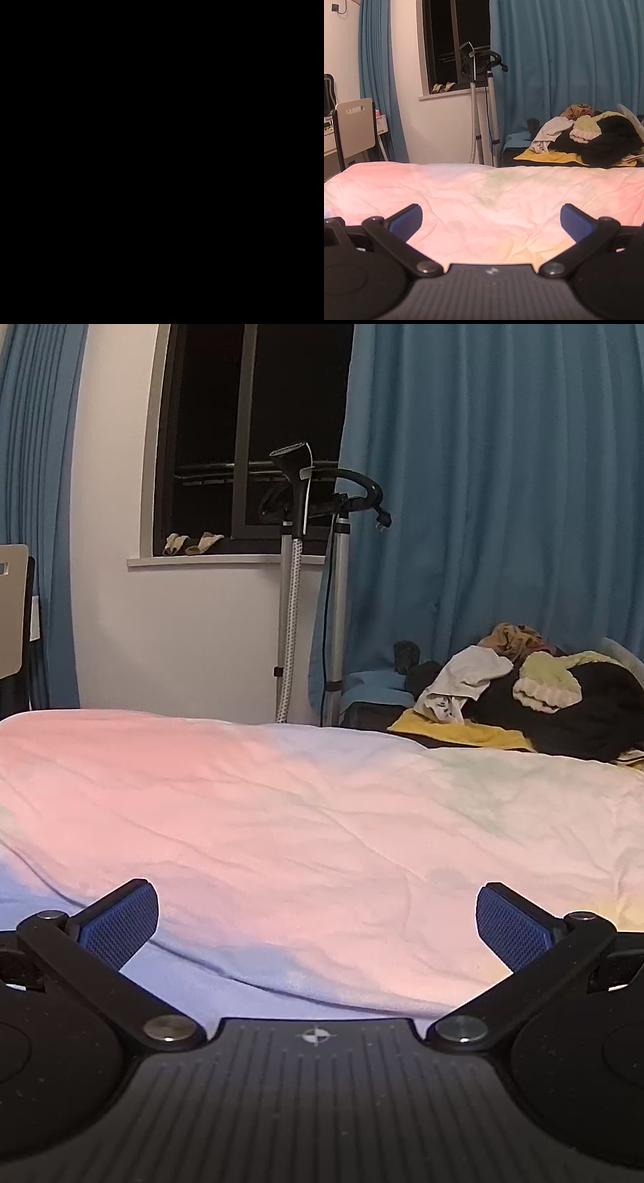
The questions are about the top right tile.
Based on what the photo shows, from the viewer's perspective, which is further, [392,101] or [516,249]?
[392,101]

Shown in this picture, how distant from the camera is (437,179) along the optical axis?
1.848ft

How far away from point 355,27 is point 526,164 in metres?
2.166

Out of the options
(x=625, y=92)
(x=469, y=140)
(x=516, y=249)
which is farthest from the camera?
(x=469, y=140)

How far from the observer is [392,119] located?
6.107ft

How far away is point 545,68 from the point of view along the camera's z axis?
4.351 feet

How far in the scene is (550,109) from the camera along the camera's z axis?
1422 mm

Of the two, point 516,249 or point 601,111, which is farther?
point 601,111

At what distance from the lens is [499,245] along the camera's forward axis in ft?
1.096

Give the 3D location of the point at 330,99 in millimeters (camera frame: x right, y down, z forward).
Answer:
(-1371, -526, 1480)

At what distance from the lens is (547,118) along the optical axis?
4.750 ft

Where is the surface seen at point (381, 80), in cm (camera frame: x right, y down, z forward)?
(-97.3, -74.5, 174.6)

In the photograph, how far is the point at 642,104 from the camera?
118.0 centimetres

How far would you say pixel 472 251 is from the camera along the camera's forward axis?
329 mm

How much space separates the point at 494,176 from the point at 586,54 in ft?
3.976

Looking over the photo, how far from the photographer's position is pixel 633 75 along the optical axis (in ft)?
3.644

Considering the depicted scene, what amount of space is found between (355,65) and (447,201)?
2.045 metres

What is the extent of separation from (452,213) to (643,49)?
1.583m

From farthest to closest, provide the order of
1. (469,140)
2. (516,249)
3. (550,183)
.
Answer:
(469,140), (550,183), (516,249)

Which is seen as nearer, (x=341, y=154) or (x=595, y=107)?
(x=341, y=154)

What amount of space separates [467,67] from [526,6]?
2.088 ft

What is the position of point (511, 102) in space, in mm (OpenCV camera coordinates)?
(198, -416, 1487)

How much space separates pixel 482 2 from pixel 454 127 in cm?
112.4
